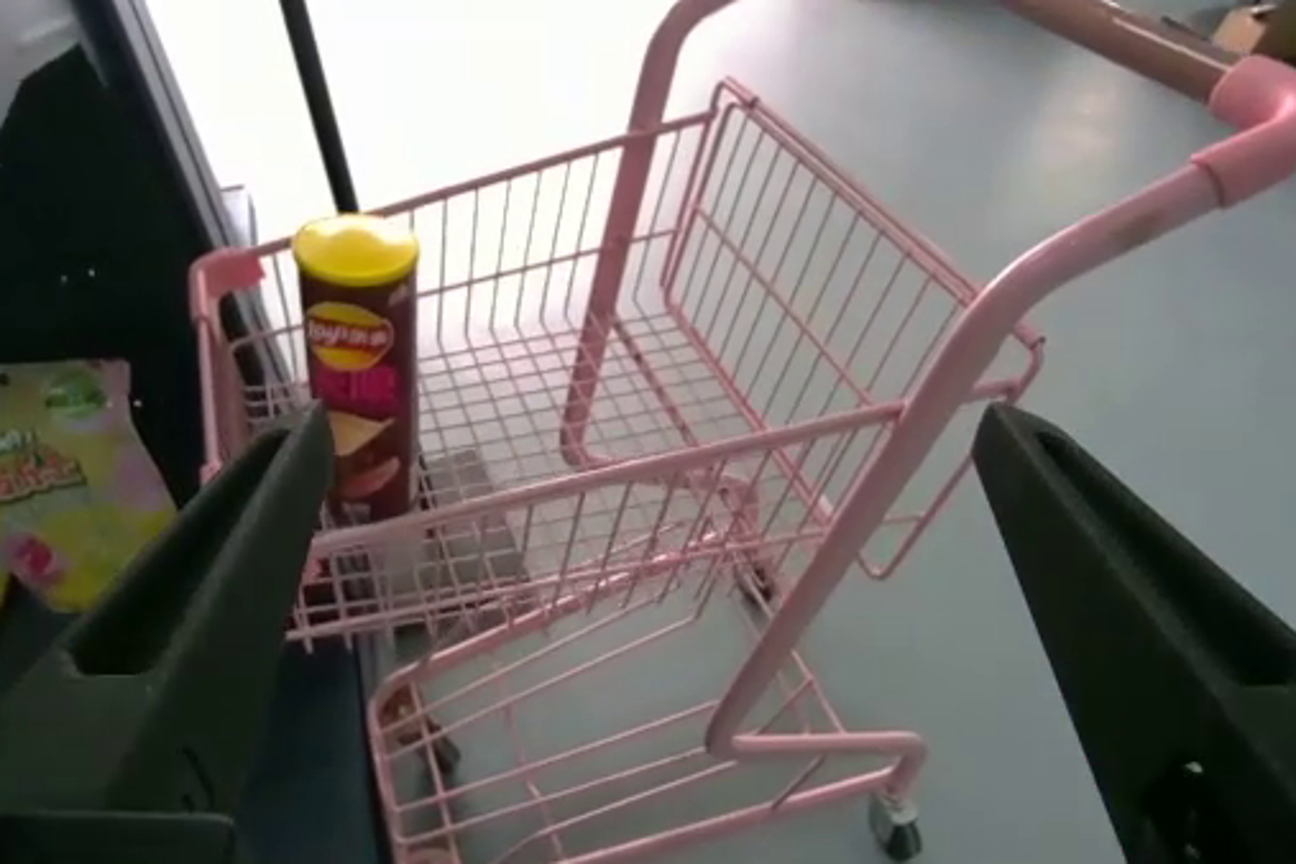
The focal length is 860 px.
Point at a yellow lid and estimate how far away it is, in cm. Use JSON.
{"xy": [351, 246], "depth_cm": 47.5}
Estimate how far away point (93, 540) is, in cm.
62.5
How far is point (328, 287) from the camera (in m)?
0.466
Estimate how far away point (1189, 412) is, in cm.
160.9
